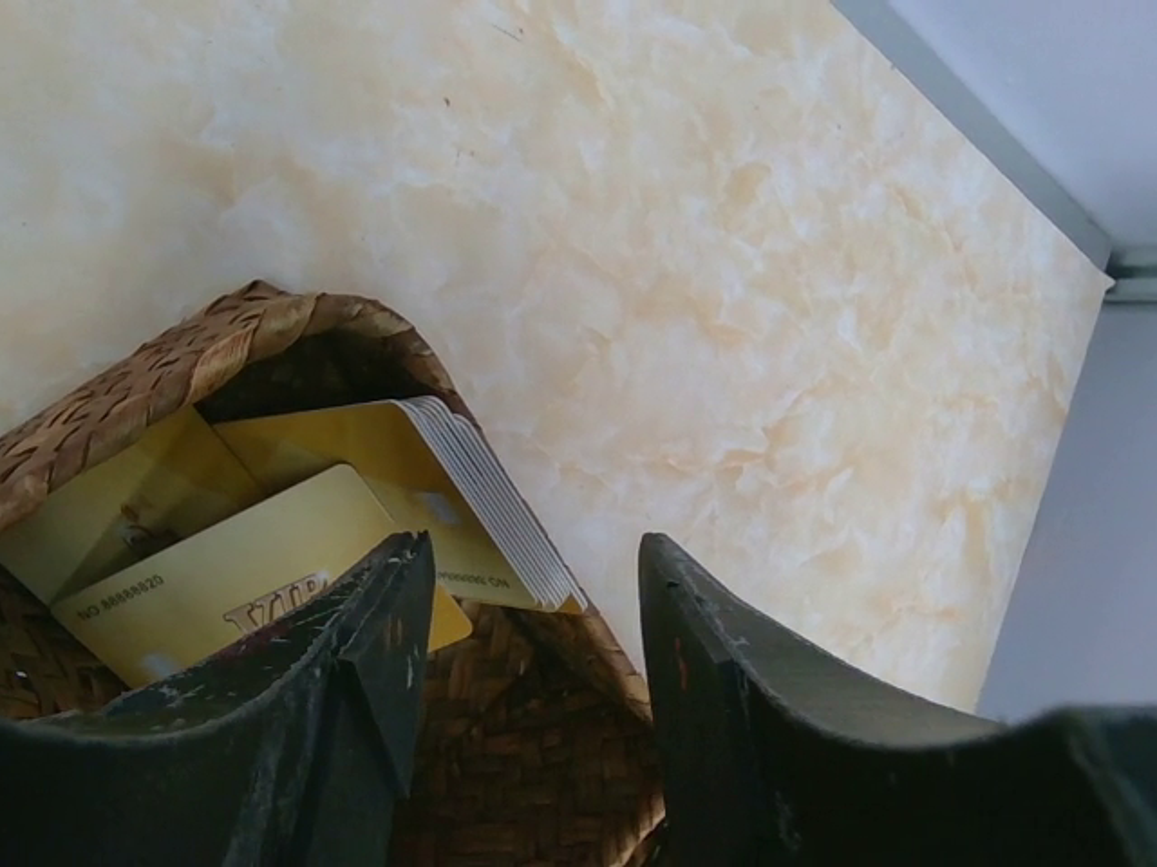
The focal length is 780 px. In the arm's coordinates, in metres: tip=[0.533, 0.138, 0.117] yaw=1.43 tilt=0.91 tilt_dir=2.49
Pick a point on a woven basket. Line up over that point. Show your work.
Woven basket: at (536, 790)
Going straight down, the gripper lands at: (367, 480)
Error right in the picture ~ 0.033 m
Error up in the picture ~ -0.085 m
Picture right, in the arm's axes = (cos(yaw), sin(yaw)) = (cos(1.43), sin(1.43)) = (0.140, 0.990)
Picture up, in the arm's axes = (-sin(yaw), cos(yaw)) = (-0.990, 0.140)
Move = error right * picture right + error up * picture up = 0.033 * (0.140, 0.990) + (-0.085) * (-0.990, 0.140) = (0.089, 0.021) m
Goal = tip + move = (0.533, 0.138) + (0.089, 0.021) = (0.622, 0.159) m
Distance to move = sqrt(0.089**2 + 0.021**2) = 0.091 m
Already lined up (within 0.02 m)? 0.091 >= 0.02, so no
